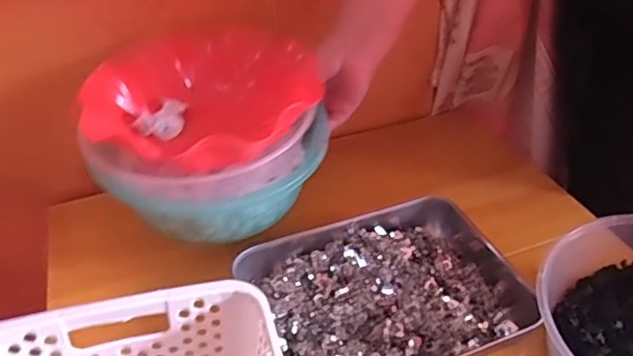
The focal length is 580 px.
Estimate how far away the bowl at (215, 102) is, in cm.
59.8
